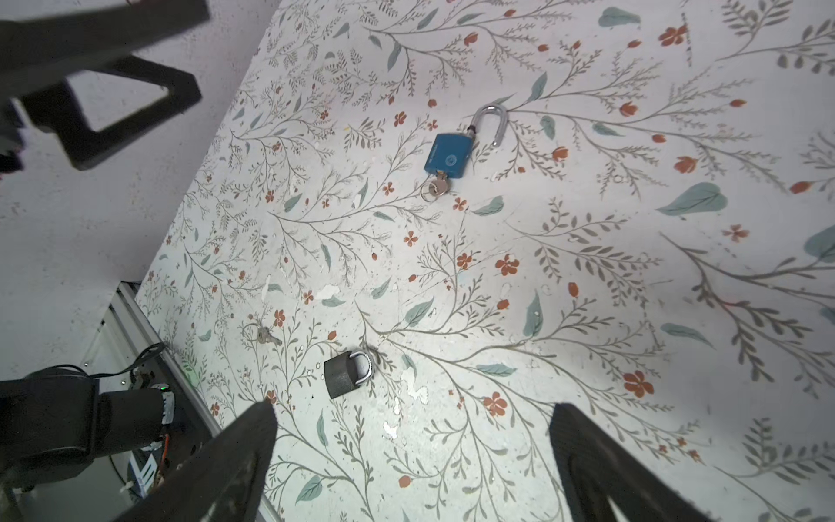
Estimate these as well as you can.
To reach the loose key, does the lock need to go left or right, judging by the image?

left

Is rightward gripper motion going to take it toward the black padlock? (yes/no)

no

For moving the lock to the black padlock, state the direction in the image: up or down.

down

If you start at the lock and move toward the loose key in the picture, do you go down or up?

down

